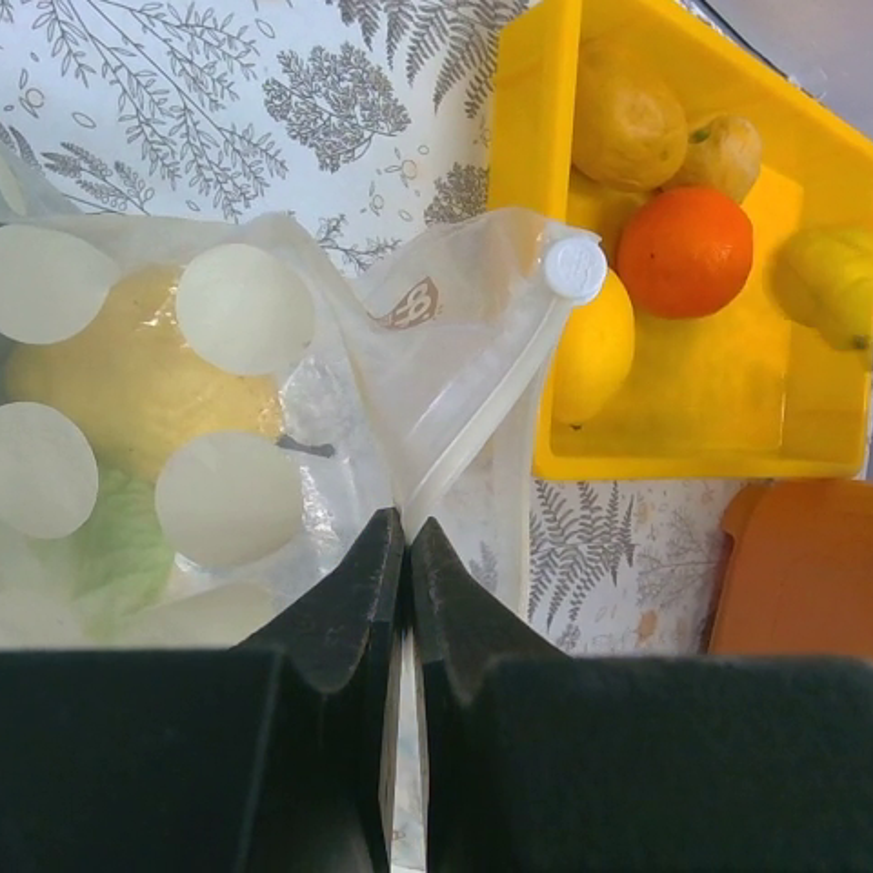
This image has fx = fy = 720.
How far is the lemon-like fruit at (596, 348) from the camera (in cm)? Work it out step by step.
Actual size: about 7.4 cm
Opposite edges: (567, 424), (622, 285)
Size in pixels = sqrt((622 - 567)^2 + (424 - 285)^2) = 149 px
Depth = focal length * actual size / size in pixels = 720 * 7.4 / 149 = 35.8 cm
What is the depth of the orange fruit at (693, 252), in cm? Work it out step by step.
Actual size: about 7.5 cm
Opposite edges: (619, 252), (752, 252)
Size in pixels = 752 - 619 = 133 px
Depth = focal length * actual size / size in pixels = 720 * 7.5 / 133 = 40.6 cm
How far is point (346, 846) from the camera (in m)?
0.062
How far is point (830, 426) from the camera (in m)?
0.557
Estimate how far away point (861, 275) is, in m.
0.544
